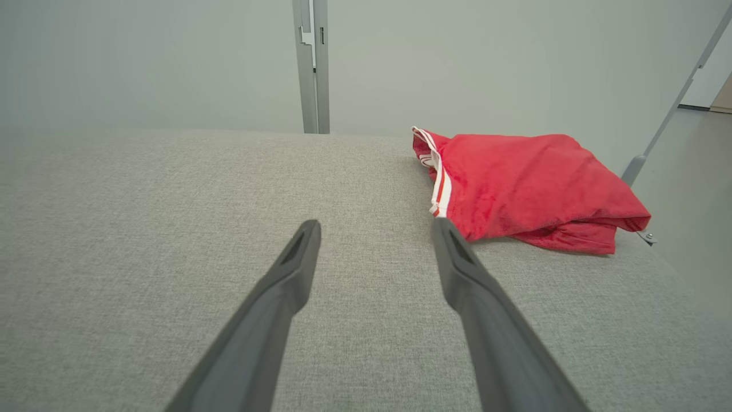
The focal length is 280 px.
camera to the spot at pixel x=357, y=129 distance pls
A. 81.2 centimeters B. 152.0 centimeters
A.
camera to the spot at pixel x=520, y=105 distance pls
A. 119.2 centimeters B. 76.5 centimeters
B.
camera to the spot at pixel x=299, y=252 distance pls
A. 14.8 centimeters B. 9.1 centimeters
B.
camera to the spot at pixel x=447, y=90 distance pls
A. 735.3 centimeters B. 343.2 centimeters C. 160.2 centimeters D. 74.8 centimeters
D.
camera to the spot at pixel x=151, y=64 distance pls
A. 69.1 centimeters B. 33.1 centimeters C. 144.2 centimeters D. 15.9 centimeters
A.
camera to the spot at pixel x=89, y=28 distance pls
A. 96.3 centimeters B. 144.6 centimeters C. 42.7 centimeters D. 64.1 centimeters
D.
